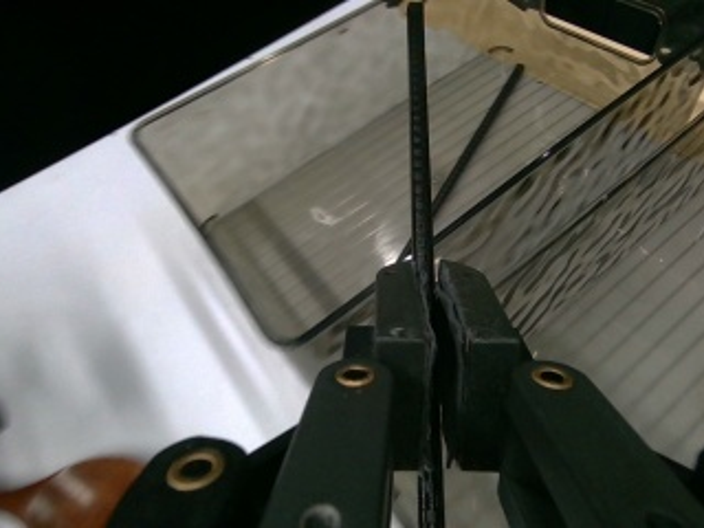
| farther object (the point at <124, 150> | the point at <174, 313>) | point at <124, 150> |
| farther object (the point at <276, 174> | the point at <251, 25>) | point at <251, 25> |
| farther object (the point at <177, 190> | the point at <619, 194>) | point at <177, 190> |
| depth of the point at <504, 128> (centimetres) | 29.7 |
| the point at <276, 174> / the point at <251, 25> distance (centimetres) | 22.1 |
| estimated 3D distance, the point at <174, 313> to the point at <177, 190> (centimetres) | 6.9 |
